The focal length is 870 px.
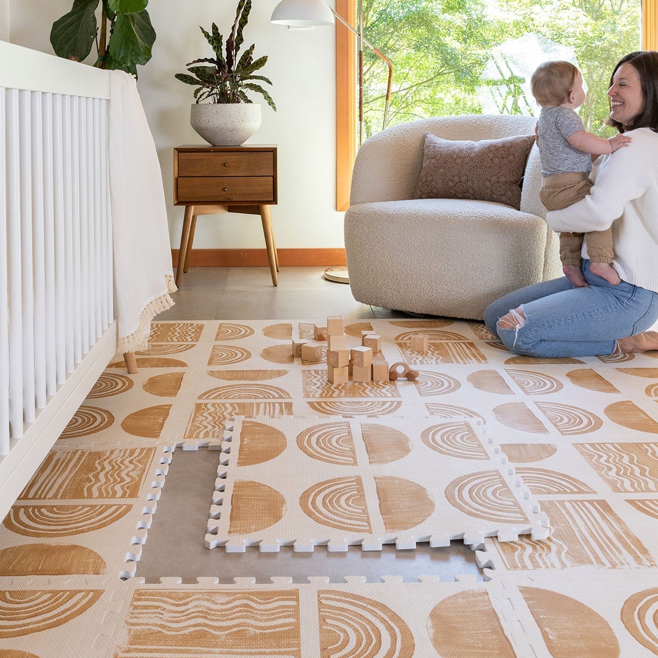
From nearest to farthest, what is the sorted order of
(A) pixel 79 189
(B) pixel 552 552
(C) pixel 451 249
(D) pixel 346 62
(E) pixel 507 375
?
(B) pixel 552 552 → (A) pixel 79 189 → (E) pixel 507 375 → (C) pixel 451 249 → (D) pixel 346 62

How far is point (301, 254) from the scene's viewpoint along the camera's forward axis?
4.37 m

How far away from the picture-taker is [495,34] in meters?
4.29

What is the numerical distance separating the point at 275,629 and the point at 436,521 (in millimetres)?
420

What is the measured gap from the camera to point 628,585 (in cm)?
132

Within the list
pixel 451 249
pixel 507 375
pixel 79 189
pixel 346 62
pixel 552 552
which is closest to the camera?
pixel 552 552

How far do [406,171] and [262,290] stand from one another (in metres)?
0.79

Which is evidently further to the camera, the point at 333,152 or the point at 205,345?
the point at 333,152

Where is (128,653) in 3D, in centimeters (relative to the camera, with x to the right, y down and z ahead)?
(-26, 42, 113)

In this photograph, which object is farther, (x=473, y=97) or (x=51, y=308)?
(x=473, y=97)

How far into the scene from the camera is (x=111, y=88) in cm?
209

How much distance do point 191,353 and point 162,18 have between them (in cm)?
220

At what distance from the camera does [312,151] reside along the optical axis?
4296 millimetres

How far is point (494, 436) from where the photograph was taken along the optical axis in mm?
1938

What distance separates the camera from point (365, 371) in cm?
234

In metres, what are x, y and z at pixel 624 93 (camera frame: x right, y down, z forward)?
(0.85, -0.68, 2.55)

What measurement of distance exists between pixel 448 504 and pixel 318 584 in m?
0.36

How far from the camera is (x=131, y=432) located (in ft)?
6.40

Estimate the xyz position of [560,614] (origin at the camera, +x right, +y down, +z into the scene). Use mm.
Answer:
(322, 397, 1241)

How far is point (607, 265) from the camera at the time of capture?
2.58m

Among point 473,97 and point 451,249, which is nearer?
point 451,249

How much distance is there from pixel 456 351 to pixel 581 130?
75cm

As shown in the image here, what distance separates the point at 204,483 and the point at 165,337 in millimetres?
1186
